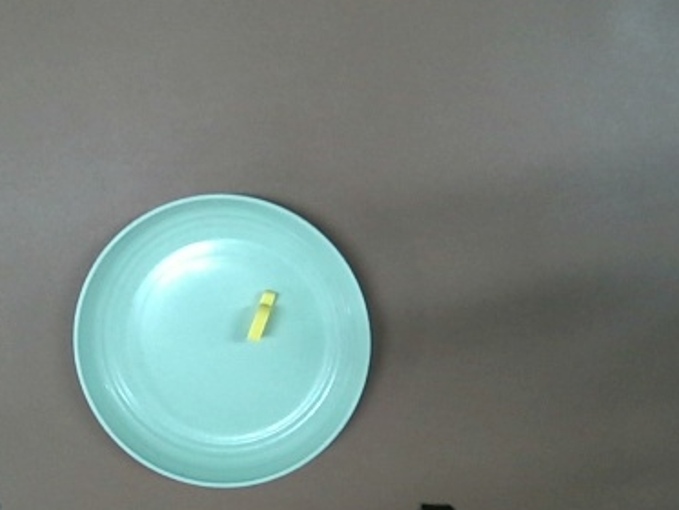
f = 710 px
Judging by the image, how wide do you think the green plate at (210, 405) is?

19.9cm

